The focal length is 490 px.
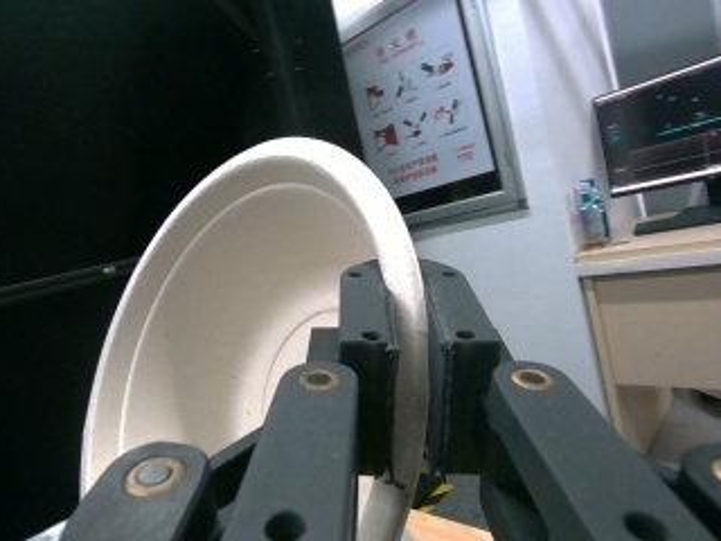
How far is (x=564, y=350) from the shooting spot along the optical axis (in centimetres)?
153.7

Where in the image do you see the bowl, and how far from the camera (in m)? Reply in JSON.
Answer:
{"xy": [228, 327], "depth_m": 0.211}

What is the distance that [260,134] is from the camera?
64.12 inches

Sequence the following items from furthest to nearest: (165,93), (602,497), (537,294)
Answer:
(537,294) → (165,93) → (602,497)

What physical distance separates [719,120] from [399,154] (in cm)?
97.2

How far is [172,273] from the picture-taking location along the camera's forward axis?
21.0 cm

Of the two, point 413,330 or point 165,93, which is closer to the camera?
point 413,330

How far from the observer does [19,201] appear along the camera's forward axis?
1.125 meters

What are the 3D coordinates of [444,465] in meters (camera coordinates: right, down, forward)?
(0.014, 0.032, 0.081)

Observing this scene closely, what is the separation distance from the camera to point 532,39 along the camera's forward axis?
4.605 ft

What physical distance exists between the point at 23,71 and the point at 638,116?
1768 millimetres

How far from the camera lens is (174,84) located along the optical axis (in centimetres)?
142.8

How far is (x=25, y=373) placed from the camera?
1.105 m

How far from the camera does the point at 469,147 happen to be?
5.101ft

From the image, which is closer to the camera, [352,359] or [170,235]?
[352,359]

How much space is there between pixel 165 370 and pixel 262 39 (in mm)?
1603

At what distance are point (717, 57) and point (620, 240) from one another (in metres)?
0.589

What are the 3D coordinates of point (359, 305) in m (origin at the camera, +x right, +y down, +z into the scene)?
(0.000, 0.006, 0.088)
